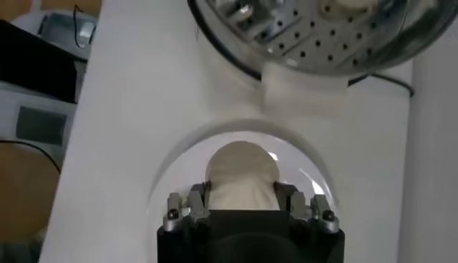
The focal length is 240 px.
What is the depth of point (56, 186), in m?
1.038
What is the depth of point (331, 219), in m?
0.151
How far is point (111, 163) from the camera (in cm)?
39.0
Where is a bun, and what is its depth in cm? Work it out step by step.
Position in the image: (240, 175)
Opposite edges: (207, 174), (279, 176)
Size in the image = sqrt((279 - 207)^2 + (176 - 174)^2) = 72 px
Physical size ≈ 7.2 cm
Distance = focal length * physical size / size in the image = 240 * 7.2 / 72 = 24.0 cm
